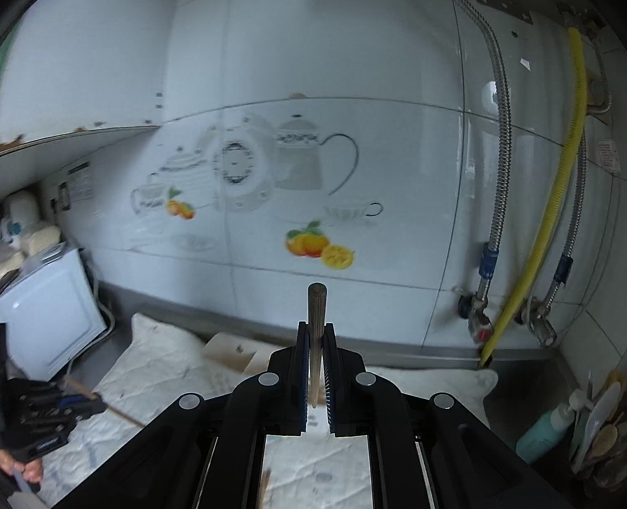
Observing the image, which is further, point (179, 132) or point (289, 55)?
point (179, 132)

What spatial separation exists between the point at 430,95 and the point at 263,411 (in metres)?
0.34

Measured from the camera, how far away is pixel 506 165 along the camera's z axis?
0.704 feet

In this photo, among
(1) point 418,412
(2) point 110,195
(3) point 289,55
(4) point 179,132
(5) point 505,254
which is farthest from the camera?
(2) point 110,195

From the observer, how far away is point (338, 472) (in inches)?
10.61

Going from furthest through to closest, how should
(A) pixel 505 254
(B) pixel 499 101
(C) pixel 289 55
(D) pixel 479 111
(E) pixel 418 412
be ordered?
1. (A) pixel 505 254
2. (C) pixel 289 55
3. (D) pixel 479 111
4. (B) pixel 499 101
5. (E) pixel 418 412

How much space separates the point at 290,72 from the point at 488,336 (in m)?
0.43

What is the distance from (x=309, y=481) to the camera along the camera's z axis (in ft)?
0.84

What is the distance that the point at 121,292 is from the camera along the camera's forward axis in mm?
522

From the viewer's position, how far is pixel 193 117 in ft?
1.06

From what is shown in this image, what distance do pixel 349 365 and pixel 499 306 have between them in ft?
1.20

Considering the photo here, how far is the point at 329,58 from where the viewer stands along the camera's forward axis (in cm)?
25.5

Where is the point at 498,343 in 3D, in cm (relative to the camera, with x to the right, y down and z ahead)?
(32.1, 14.9, 33.4)

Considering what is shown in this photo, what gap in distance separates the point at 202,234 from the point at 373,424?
1.326ft

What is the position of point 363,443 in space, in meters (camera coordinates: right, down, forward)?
(0.081, 0.299, 0.316)

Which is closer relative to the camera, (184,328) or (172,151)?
(172,151)

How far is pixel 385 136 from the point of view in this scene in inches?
11.08

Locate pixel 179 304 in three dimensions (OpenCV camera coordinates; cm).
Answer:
(-28.6, 10.3, 48.1)

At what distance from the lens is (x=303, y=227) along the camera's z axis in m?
0.35

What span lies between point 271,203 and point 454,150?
25.8 centimetres

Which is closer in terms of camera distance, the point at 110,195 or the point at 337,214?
the point at 337,214

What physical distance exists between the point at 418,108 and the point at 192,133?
1.068 feet

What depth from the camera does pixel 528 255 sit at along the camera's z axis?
276 millimetres
